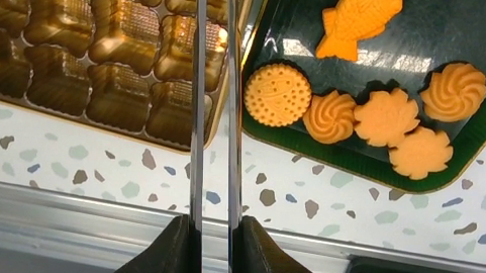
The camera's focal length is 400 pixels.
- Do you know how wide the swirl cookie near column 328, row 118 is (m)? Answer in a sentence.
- Measured across, the swirl cookie near column 328, row 118 comes to 0.036 m.
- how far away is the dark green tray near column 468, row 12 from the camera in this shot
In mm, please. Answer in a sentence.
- The camera is separated from the dark green tray near column 468, row 12 by 254 mm.
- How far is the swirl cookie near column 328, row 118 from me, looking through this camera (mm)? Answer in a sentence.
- From where the picture was taken, the swirl cookie near column 328, row 118 is about 290 mm away.
